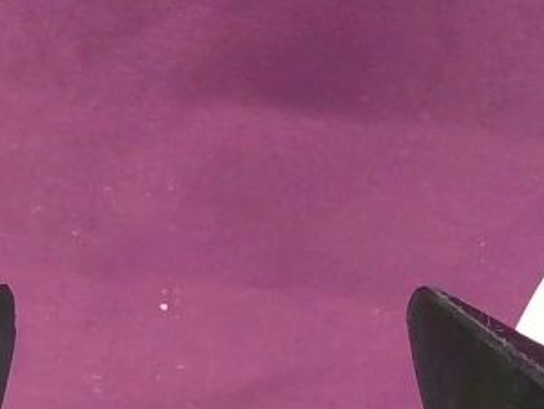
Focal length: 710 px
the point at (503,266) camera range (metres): 0.211
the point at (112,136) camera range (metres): 0.194
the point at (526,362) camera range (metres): 0.101
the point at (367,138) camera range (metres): 0.189
